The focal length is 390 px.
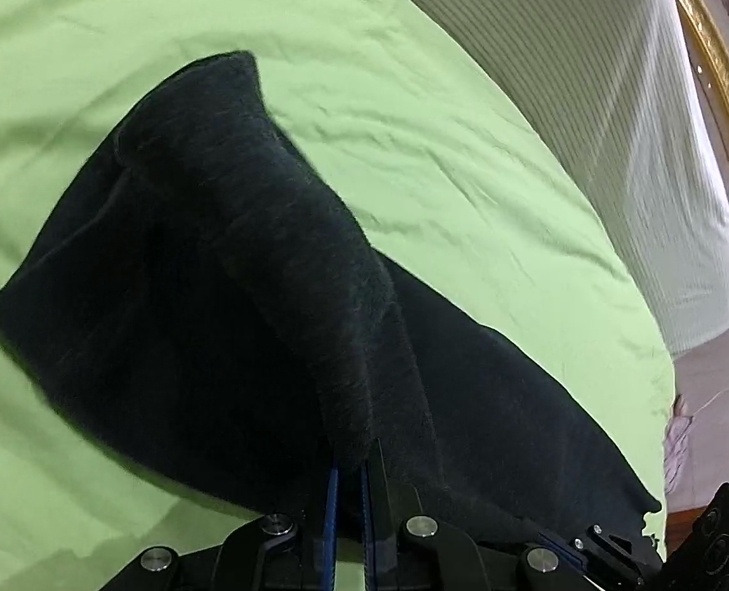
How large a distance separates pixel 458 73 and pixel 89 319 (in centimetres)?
43.9

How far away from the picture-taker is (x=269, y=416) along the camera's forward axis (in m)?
0.137

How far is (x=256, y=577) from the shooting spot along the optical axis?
5.4cm

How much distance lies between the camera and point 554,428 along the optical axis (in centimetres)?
27.1

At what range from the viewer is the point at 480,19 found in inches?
15.78

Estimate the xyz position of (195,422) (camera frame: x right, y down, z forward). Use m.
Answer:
(-0.062, 0.045, 0.128)

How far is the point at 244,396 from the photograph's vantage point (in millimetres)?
136

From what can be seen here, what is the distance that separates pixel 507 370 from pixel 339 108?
8.60 inches

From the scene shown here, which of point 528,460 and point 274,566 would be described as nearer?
point 274,566

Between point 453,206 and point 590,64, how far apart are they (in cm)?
33.4

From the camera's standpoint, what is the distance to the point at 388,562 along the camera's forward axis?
0.208 feet

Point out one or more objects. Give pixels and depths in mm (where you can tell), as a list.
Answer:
- striped white headboard cushion (580, 63): 388 mm
- green bed sheet (8, 82)

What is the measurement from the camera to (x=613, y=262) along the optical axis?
0.512 metres

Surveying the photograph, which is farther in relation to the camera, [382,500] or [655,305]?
[655,305]

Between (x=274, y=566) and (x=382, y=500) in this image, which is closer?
(x=274, y=566)

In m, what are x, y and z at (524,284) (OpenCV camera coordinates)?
(0.149, -0.013, 0.346)

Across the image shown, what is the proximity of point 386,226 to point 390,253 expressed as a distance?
20mm

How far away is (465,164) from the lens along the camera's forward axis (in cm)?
33.6
